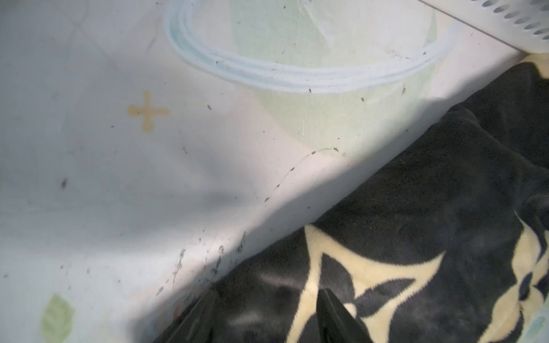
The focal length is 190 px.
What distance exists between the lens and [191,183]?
13.4 centimetres

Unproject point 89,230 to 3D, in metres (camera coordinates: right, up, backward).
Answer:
(-0.113, -0.031, -0.120)

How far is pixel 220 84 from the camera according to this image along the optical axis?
135 mm

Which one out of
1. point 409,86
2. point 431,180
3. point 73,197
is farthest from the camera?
point 409,86

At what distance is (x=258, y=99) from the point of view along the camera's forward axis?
0.143m

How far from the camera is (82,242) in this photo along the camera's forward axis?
11.9 centimetres

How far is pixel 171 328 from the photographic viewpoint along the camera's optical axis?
136mm

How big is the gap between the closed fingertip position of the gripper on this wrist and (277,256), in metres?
0.039

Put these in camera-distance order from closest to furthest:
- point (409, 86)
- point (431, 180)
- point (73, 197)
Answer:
point (73, 197)
point (431, 180)
point (409, 86)

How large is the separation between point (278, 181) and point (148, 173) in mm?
90

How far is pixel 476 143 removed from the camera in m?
0.156

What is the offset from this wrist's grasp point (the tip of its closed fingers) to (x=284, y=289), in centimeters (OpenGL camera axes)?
(0.9, -2.2, -3.7)

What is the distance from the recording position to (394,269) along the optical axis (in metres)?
0.137

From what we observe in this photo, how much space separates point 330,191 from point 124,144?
0.152 meters

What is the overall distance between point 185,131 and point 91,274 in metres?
0.103

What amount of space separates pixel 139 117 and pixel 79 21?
0.192 feet

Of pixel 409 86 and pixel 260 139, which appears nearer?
pixel 260 139

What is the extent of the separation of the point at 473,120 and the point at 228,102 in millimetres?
208

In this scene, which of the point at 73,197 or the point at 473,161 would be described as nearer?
the point at 73,197

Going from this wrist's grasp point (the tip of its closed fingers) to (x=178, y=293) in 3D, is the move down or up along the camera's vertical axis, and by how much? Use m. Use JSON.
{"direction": "down", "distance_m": 0.026}

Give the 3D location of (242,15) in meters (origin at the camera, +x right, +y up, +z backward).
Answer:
(-0.020, 0.108, -0.136)

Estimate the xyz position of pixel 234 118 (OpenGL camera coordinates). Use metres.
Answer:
(-0.026, 0.040, -0.139)

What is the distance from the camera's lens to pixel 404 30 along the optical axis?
0.173m

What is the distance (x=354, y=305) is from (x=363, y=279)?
21 mm

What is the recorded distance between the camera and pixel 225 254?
142mm

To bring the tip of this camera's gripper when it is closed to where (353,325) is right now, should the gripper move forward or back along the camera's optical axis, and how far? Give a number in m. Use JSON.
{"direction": "back", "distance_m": 0.027}
